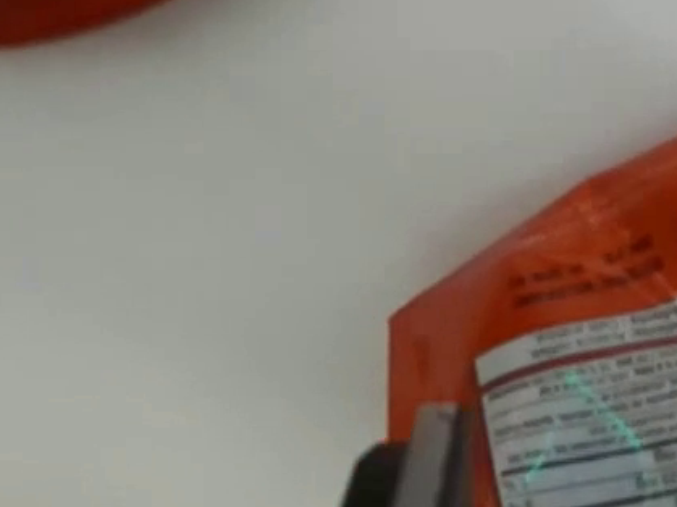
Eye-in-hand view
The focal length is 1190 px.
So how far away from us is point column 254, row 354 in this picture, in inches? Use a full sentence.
From the viewpoint of this photo, point column 254, row 354 is 12.4 in away.
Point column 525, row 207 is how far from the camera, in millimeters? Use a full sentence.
The distance from the camera to point column 525, row 207 is 260 mm.
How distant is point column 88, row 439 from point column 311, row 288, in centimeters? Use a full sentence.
Point column 88, row 439 lies at a distance from point column 311, row 288 of about 9.8 cm.
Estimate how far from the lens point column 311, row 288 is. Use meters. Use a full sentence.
Measured from the camera, point column 311, row 288 is 0.294 m away.
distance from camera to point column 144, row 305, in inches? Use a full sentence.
From the lens, point column 144, row 305 is about 12.5 in away.
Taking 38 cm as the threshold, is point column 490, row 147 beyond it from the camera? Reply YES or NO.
NO
